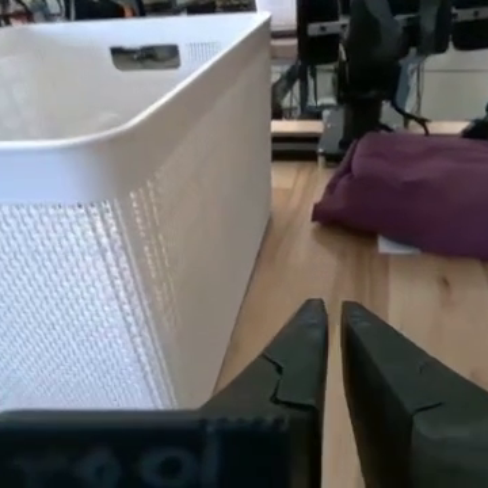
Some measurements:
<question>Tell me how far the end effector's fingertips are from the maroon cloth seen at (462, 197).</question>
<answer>Something like 0.387 metres.</answer>
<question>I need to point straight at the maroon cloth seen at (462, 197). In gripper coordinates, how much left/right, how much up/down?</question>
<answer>It's 0.159 metres to the right and 0.050 metres down in the gripper's frame.</answer>
